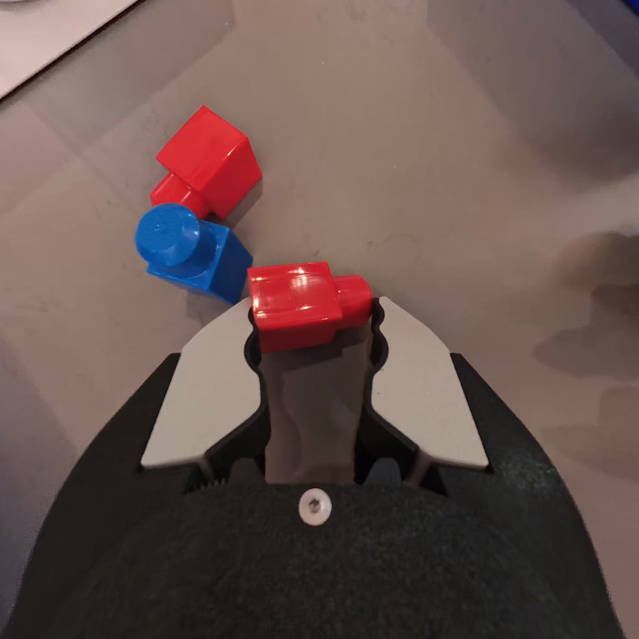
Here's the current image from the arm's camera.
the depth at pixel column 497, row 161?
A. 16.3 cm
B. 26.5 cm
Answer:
A.
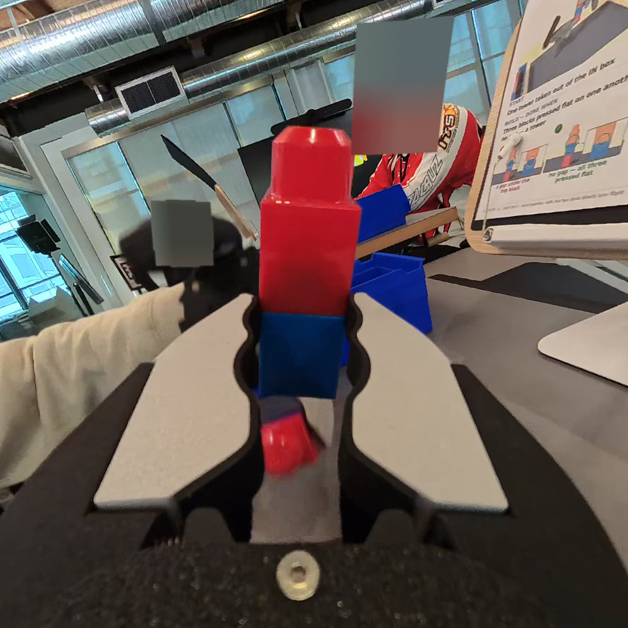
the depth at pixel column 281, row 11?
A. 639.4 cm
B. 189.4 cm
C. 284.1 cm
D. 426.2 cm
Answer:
D.
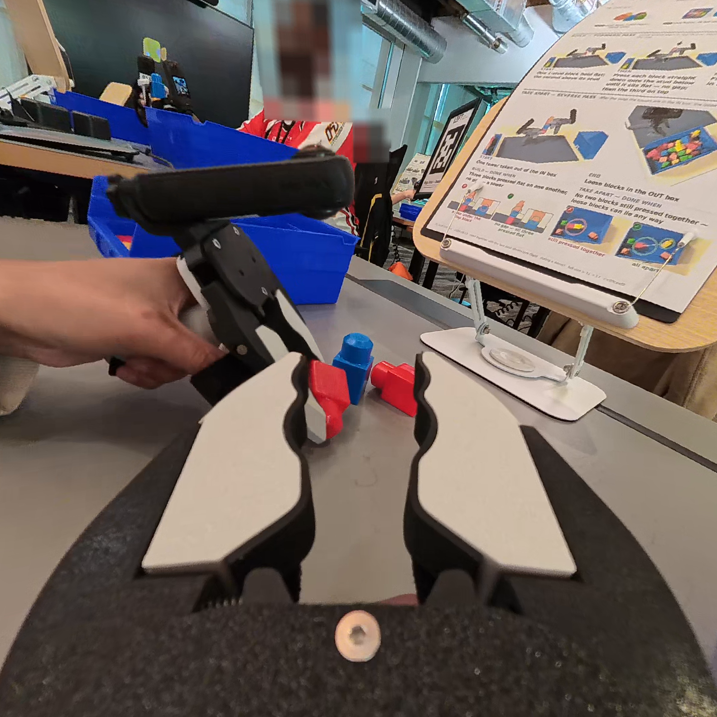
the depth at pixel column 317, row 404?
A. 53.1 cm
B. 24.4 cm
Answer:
B.
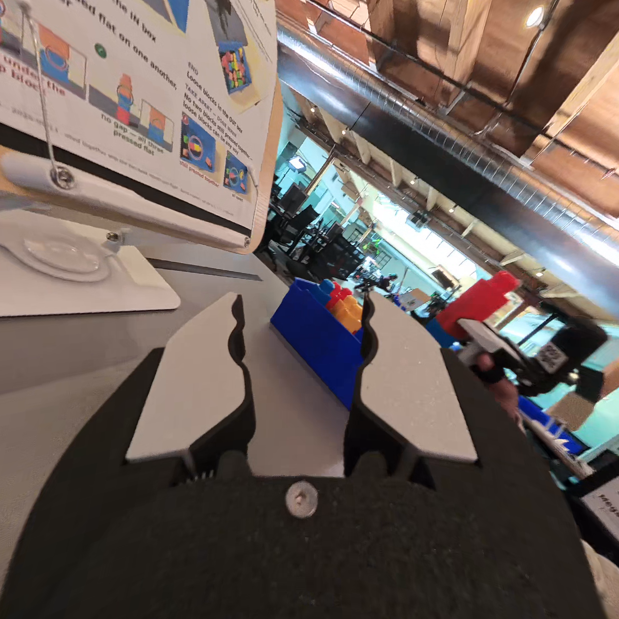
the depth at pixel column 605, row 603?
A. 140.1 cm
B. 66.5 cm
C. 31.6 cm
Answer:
C.
